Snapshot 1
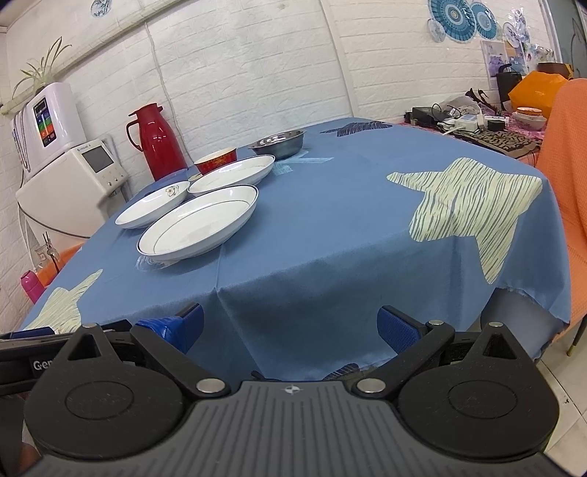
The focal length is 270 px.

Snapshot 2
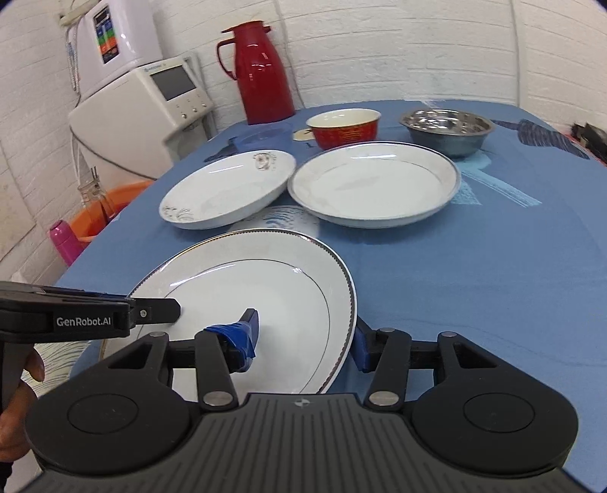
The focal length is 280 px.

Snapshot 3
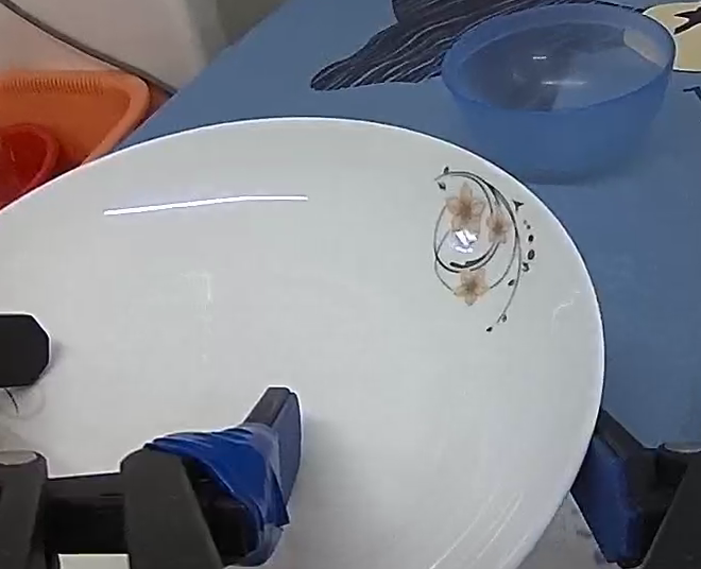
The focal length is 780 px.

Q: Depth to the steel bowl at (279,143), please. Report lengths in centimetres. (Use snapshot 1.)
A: Roughly 56.8 cm
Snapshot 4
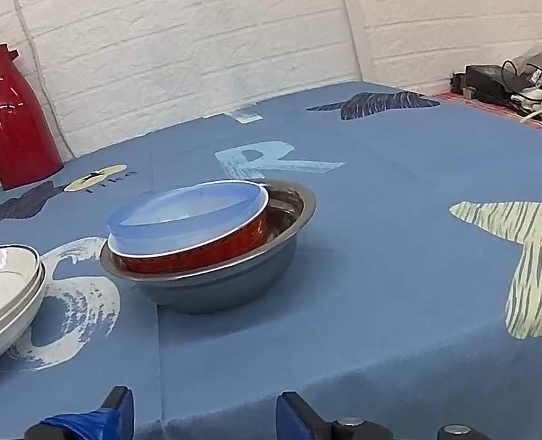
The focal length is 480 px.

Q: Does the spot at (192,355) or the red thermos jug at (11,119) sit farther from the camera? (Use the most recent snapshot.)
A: The red thermos jug at (11,119)
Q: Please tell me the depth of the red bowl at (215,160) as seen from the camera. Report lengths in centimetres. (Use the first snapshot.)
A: Roughly 58.3 cm
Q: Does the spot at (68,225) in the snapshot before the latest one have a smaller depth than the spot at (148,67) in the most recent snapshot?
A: Yes
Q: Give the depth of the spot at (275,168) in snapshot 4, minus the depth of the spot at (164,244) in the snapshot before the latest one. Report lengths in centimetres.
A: 35.9 cm
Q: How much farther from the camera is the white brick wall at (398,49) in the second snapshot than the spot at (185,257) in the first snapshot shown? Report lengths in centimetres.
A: 31.2 cm
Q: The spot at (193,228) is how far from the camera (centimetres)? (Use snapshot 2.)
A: Roughly 28.4 cm
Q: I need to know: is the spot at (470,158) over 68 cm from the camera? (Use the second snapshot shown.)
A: No
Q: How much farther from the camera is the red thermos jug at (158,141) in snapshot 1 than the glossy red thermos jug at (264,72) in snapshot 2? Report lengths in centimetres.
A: 21.8 cm
